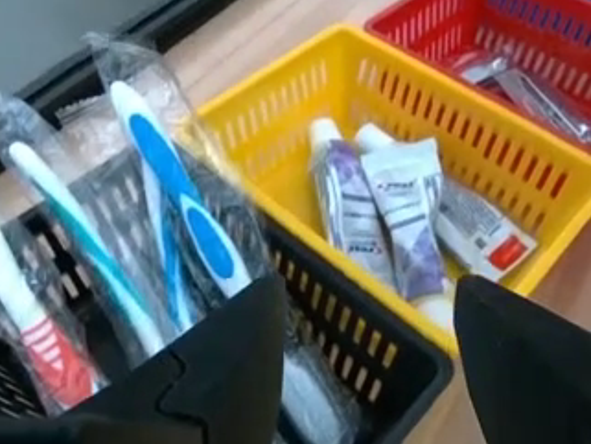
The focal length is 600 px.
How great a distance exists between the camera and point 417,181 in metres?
0.273

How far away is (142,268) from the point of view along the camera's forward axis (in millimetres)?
215

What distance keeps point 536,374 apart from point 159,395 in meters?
0.046

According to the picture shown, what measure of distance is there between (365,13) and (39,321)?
0.300 metres

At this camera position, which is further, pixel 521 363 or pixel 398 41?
pixel 398 41

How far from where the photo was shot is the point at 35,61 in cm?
169.4

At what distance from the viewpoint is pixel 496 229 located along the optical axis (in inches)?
10.76

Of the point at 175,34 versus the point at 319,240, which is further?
the point at 175,34

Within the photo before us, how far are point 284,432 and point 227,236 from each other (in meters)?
0.072

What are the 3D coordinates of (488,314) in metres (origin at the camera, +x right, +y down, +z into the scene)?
(0.029, 0.014, 0.089)

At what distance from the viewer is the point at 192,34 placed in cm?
38.7

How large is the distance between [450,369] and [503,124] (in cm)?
12.3

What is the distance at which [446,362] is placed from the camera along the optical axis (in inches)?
7.43

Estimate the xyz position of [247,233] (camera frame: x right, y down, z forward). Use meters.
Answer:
(-0.017, 0.004, 0.222)

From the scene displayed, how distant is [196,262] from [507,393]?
157 millimetres

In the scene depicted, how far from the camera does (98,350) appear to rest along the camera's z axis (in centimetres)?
22.9

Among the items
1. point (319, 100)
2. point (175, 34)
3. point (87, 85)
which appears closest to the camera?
point (319, 100)

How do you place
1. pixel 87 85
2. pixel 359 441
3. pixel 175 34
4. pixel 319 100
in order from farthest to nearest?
1. pixel 175 34
2. pixel 87 85
3. pixel 319 100
4. pixel 359 441

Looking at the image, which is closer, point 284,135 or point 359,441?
point 359,441

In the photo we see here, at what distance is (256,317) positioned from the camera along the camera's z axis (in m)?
0.088

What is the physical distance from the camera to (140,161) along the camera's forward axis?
0.232 metres

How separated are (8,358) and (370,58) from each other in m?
0.209

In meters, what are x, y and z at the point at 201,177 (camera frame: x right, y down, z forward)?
(-0.035, -0.017, 0.229)
